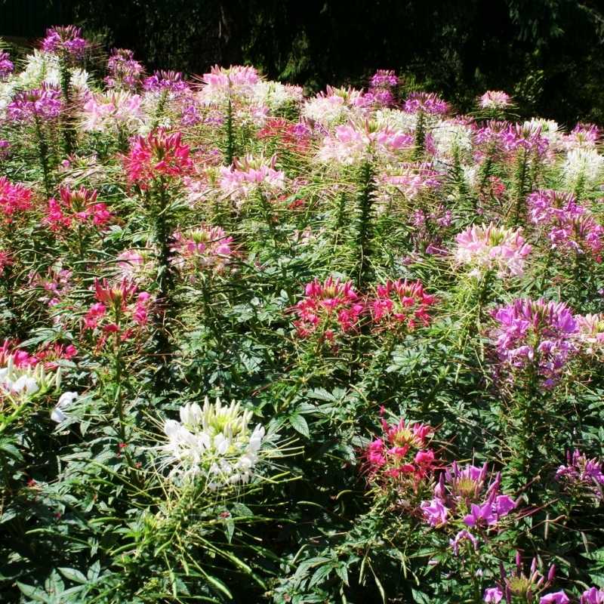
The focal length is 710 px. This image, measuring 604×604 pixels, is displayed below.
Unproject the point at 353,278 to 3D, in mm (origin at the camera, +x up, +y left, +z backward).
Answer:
(89, -199, -2730)

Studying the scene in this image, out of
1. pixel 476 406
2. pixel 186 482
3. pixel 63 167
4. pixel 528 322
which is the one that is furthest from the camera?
pixel 63 167

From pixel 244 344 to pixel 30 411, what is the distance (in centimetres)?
79

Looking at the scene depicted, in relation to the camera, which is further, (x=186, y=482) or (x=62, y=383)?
(x=62, y=383)

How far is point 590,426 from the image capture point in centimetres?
280

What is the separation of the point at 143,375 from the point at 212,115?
1947 mm

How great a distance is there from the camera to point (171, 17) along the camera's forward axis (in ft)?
32.9

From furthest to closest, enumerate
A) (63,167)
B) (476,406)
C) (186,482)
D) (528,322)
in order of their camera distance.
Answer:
(63,167), (476,406), (528,322), (186,482)

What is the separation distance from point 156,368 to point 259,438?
33.1 inches

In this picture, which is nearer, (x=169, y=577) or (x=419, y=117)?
(x=169, y=577)

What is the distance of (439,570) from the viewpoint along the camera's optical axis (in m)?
2.08

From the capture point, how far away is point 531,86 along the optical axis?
12961 mm

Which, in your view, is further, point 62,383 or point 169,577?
point 62,383

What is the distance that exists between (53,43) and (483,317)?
367cm

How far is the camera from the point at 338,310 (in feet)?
7.22

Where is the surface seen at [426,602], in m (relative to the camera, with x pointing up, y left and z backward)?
(-0.84, -0.35, -1.98)

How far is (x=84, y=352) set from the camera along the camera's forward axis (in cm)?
237

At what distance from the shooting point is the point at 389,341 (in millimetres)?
2373

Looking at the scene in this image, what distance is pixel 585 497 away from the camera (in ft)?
7.75

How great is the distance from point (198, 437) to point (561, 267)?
2225mm

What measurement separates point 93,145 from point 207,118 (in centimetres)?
65

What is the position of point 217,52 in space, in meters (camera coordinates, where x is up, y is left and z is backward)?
(3.68, 1.25, -10.45)

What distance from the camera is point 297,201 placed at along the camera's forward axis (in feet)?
11.2
